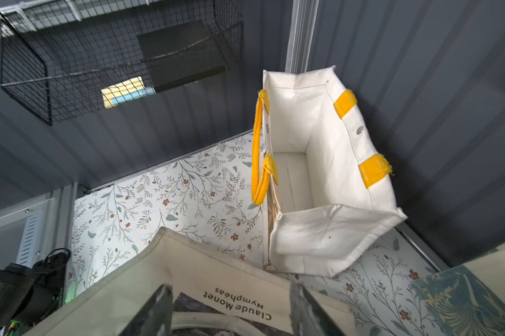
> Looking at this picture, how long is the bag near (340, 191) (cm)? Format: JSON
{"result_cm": 35.4}
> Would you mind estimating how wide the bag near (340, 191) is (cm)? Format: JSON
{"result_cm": 23.0}
